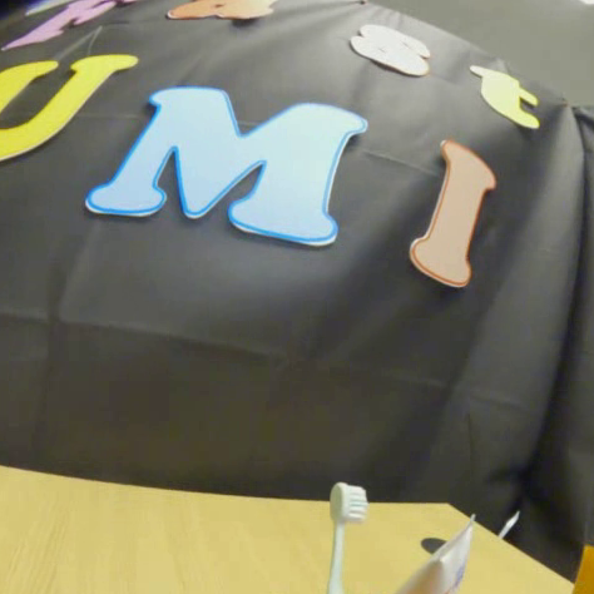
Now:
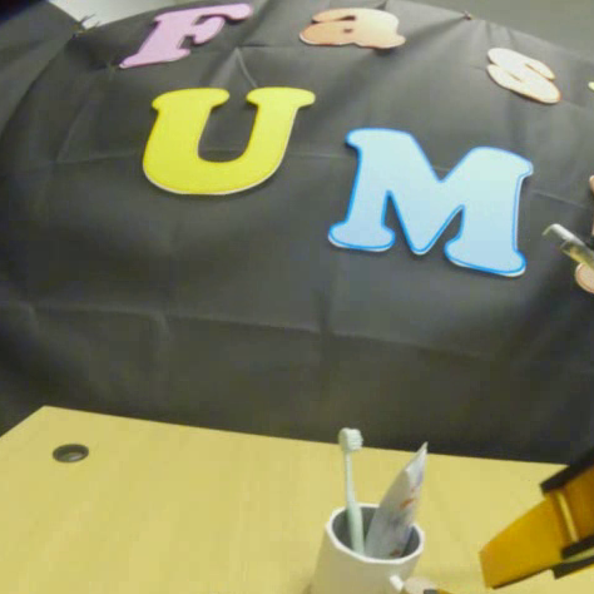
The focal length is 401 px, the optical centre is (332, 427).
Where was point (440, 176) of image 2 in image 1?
[244, 130]
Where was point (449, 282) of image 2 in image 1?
[231, 254]
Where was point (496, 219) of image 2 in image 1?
[305, 177]
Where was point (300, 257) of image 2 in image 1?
[49, 227]
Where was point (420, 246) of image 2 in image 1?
[196, 208]
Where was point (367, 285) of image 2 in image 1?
[118, 257]
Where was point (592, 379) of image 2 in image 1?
[425, 385]
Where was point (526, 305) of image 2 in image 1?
[336, 283]
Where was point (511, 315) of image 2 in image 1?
[313, 296]
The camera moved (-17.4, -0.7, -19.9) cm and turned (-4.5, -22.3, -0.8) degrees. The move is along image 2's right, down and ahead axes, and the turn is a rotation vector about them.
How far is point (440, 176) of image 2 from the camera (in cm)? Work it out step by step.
Same point in image 1: (244, 130)
Lens distortion: too large to triangulate
Depth by eye ≈ 64.1 cm
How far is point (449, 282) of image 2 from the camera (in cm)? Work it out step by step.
Same point in image 1: (231, 254)
Lens distortion: too large to triangulate
Depth by eye ≈ 72.5 cm
